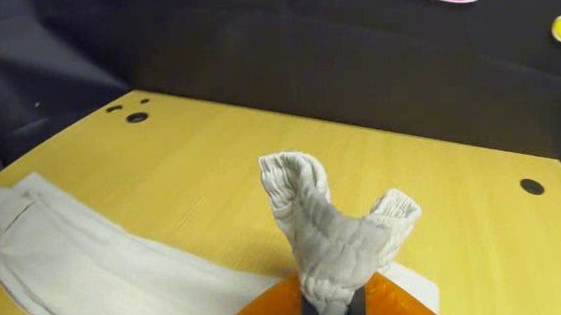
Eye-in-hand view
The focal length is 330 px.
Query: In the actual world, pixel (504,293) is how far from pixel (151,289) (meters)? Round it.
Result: 0.37 m
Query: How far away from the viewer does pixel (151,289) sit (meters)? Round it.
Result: 0.28 m
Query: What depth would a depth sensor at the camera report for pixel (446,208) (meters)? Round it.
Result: 0.39 m
